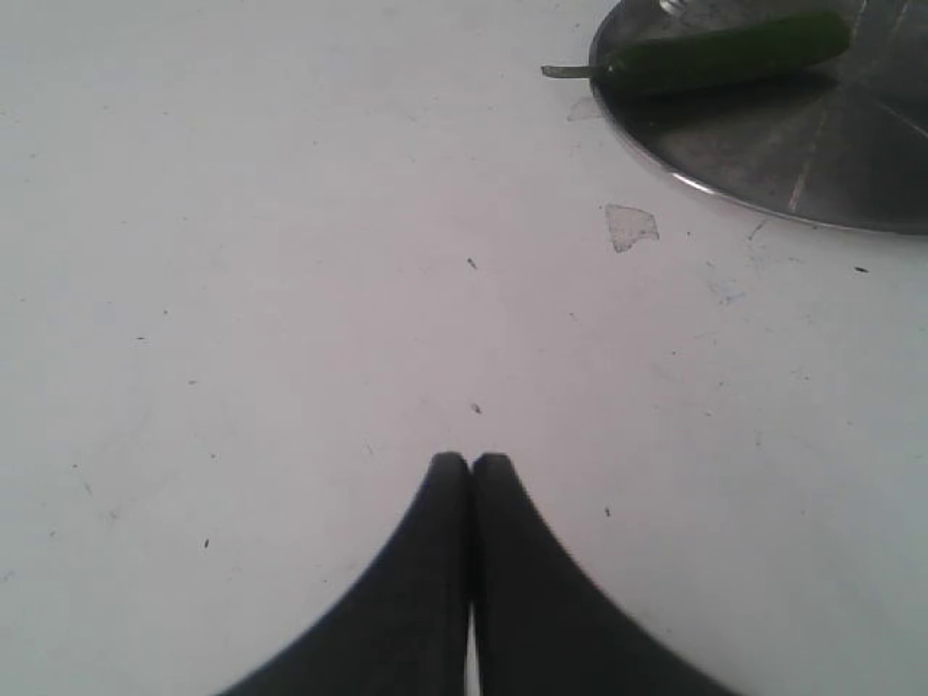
Can I get the width of the vegetable in centimetres? Number only.
3
I need the length of the vegetable. Report lengths in centimetres. Number only.
13
What's the length of the vector from the vegetable at pixel (718, 54) to the small pale scrap at pixel (632, 226) in centimetres? Number only.
11
How far away does the vegetable sit from the point where this was shot in centimetres? Number only.
35
